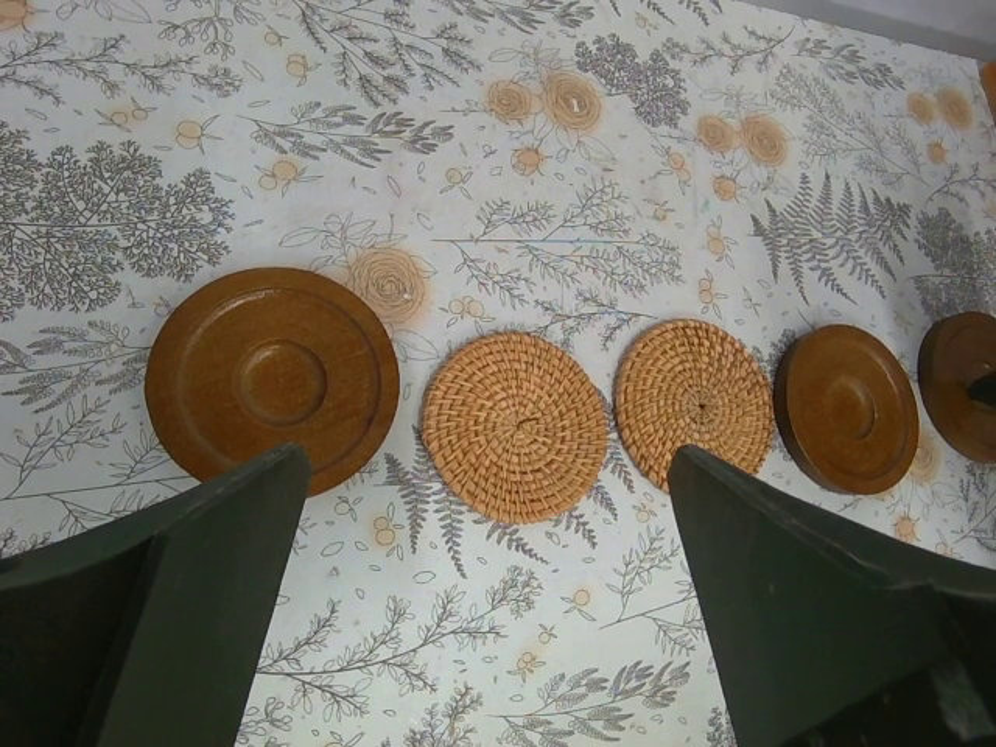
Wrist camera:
Operator: How far does the woven coaster at (514,416) lie from the point of view of this shot in inches?
Robot: Estimated at 12.3 inches.
Operator: how far left or right do the fingers have to go to be in line with the woven coaster at (514,416)
Answer in inches.
Robot: 0.4 inches right or so.
